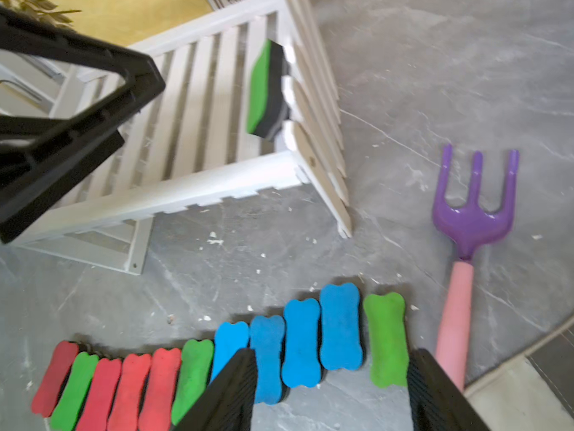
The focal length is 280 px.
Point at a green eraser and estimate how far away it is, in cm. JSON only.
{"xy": [383, 308], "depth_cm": 25.9}
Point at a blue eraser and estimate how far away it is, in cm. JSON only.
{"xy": [341, 351], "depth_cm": 25.8}
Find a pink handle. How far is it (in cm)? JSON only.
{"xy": [454, 329], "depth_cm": 23.9}
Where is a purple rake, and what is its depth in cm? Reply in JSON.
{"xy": [473, 227], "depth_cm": 27.5}
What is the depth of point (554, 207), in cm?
27.0
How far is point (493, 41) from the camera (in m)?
0.36
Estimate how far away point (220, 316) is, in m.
0.32
